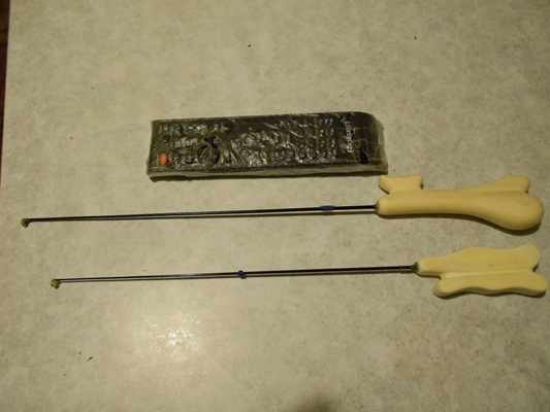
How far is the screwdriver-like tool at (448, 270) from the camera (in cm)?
32.4
